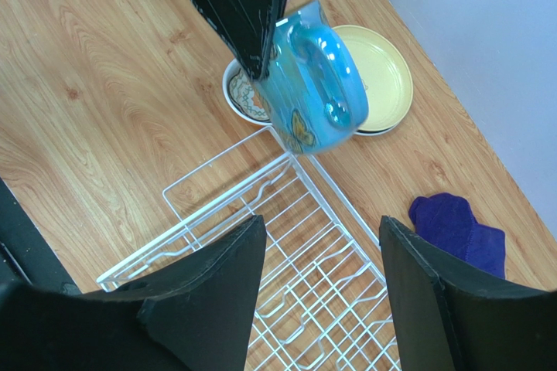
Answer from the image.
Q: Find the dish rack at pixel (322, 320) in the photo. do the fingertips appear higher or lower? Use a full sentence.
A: In the photo, the fingertips appear higher than the dish rack at pixel (322, 320).
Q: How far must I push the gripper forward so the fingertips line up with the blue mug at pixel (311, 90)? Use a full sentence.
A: Looking down the gripper's axis, the fingertips are behind the blue mug at pixel (311, 90) by 130 mm.
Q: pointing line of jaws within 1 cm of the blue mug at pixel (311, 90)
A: No
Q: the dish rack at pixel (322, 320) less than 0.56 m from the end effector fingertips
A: Yes
